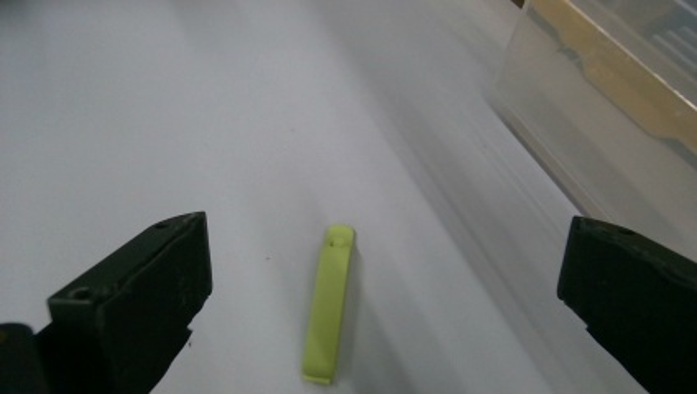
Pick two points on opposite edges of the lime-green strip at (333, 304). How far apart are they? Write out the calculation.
True size ≈ 1.5 cm
Endpoints: (312, 301), (346, 306)
Size in pixels = √((346 - 312)² + (306 - 301)²) = 34 px
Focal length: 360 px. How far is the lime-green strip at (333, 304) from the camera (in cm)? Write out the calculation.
Depth = focal length · true size / size in pixels = 360 · 1.5 / 34 = 15.9 cm
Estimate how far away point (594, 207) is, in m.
0.17
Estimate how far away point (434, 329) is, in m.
0.15
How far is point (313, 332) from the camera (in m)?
0.15
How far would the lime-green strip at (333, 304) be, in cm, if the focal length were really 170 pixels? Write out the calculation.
Depth = focal length · true size / size in pixels = 170 · 1.5 / 34 = 7.5 cm
